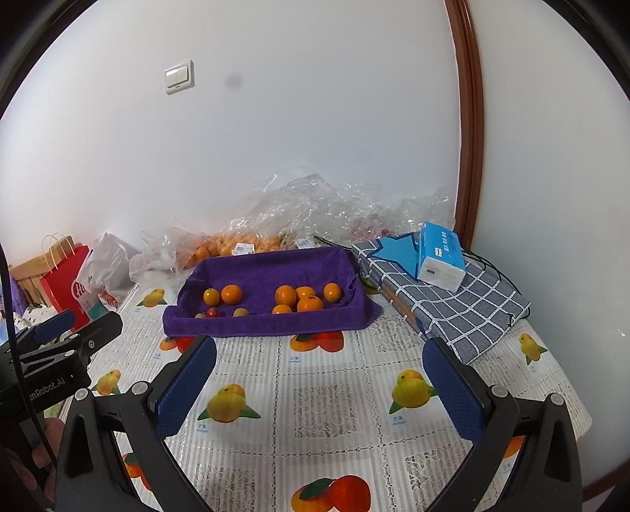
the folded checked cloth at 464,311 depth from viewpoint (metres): 0.370
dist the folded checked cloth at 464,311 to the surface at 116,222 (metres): 1.024
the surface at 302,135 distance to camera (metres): 0.555
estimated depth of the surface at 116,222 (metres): 0.614
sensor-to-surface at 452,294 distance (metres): 0.415
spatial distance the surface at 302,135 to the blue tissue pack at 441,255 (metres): 0.440
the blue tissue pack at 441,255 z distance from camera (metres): 0.407
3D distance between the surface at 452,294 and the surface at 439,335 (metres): 0.147
